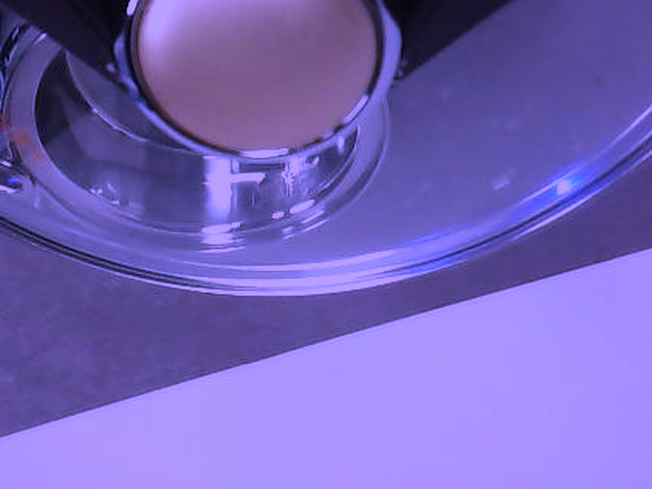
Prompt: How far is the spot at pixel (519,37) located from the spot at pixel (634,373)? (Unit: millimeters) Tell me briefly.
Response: Just about 669 millimetres.

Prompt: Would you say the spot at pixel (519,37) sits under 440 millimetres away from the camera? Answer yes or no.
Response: yes

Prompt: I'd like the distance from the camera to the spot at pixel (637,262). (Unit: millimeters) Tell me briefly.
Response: About 834 millimetres.

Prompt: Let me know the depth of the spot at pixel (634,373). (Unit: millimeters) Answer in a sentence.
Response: The spot at pixel (634,373) sits about 766 millimetres away.

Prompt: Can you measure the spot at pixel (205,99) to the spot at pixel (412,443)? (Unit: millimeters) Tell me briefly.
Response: About 764 millimetres.

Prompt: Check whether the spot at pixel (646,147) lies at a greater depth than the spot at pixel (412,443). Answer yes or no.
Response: no

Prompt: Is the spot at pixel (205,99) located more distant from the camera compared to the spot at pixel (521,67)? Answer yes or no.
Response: no

